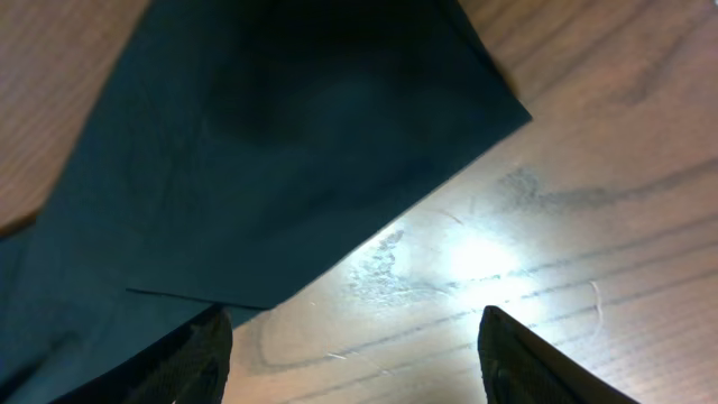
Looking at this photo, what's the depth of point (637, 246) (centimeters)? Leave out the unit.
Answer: 15.3
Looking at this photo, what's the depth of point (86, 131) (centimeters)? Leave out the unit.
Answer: 16.0
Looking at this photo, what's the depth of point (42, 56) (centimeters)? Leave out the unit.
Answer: 14.9
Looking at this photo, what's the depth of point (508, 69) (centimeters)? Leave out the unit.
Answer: 13.0
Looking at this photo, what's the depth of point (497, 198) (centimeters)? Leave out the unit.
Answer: 15.1
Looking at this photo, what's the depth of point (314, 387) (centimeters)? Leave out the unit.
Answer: 21.3
